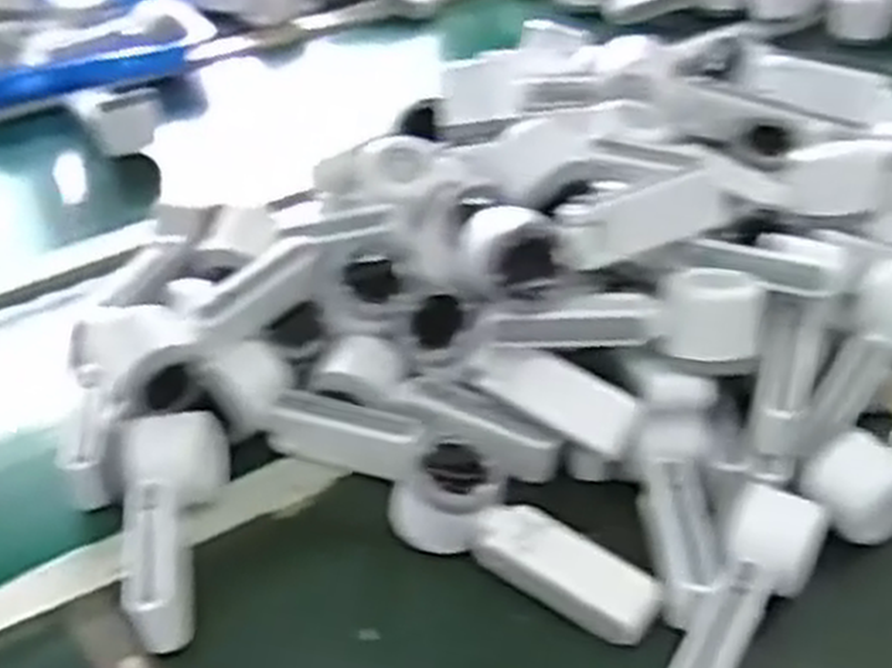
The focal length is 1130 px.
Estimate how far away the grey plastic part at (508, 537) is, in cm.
66.6
